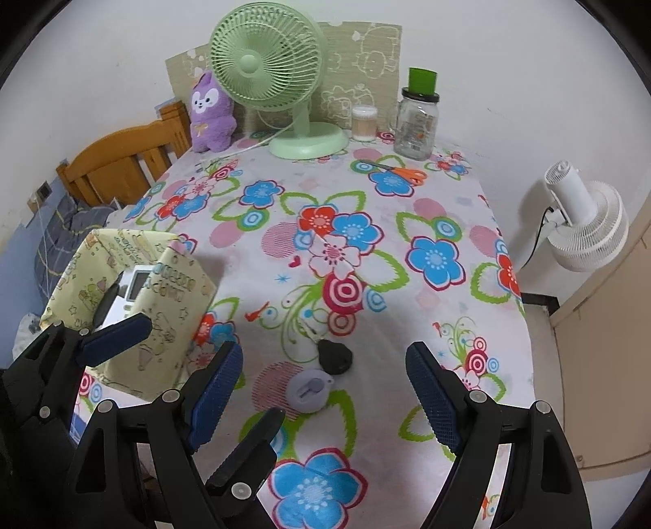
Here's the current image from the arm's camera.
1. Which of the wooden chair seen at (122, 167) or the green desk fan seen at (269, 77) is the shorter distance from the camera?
the green desk fan
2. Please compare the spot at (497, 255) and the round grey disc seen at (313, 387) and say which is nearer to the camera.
the round grey disc seen at (313, 387)
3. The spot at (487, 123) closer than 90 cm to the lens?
yes
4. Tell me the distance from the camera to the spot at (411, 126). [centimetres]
about 38.0 cm
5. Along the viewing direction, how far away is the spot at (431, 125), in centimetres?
about 37.0 cm
